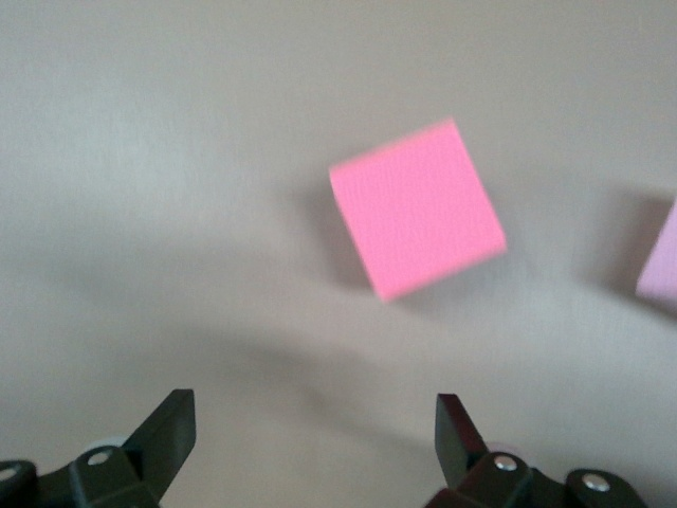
Which way must you shift to be aligned with the pale pink block at (657, 285): left or right? right
